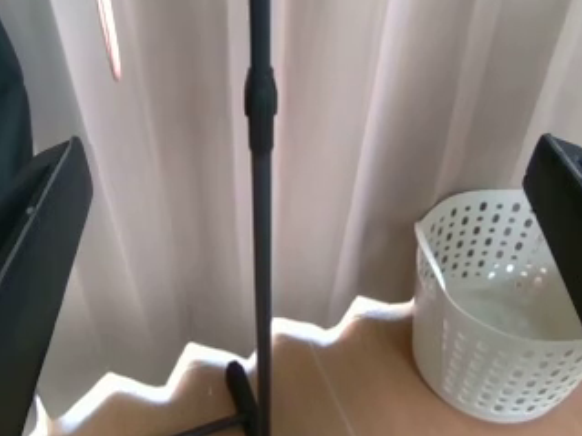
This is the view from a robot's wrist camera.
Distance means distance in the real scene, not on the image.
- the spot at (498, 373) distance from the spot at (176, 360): 0.608 meters
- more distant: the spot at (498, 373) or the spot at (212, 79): the spot at (498, 373)
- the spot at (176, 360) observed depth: 1.215 meters
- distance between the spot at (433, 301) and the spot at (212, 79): 0.554 meters
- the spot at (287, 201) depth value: 1.075 meters
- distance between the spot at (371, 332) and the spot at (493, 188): 0.412 meters
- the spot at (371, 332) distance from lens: 1.357 meters
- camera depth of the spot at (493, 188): 1.218 meters
